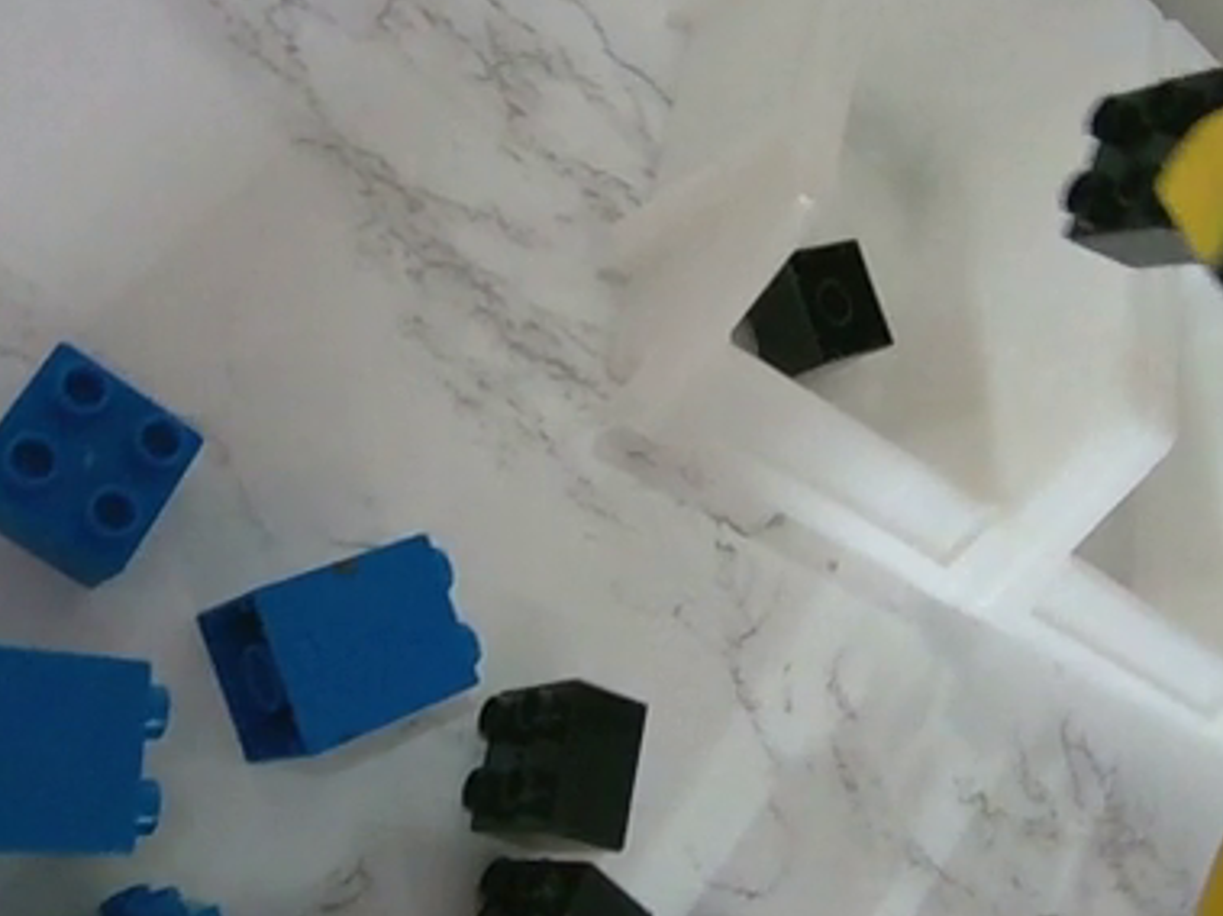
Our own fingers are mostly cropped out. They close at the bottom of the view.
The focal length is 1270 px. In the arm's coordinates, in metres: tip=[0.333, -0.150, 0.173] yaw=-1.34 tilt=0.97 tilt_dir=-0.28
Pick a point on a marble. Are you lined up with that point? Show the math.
Marble: pixel (217, 53)
Going straight down, the gripper lands at: (31, 867)
Gap right in the picture ≈ 0.017 m
Gap up in the picture ≈ 0.175 m
Picture right, in the arm's axes = (cos(yaw), sin(yaw)) = (cos(-1.34), sin(-1.34)) = (0.229, -0.973)
Picture up, in the arm's axes = (-sin(yaw), cos(yaw)) = (0.973, 0.229)
Move = gap right · picture right + gap up · picture up = 0.017 · (0.229, -0.973) + 0.175 · (0.973, 0.229) = (0.174, 0.024) m
New position = tip + move = (0.333, -0.150) + (0.174, 0.024) = (0.507, -0.126) m
Distance to move = √(0.174² + 0.024²) = 0.176 m
Lined up (within 0.02 m)? 0.176 ≥ 0.02, so no
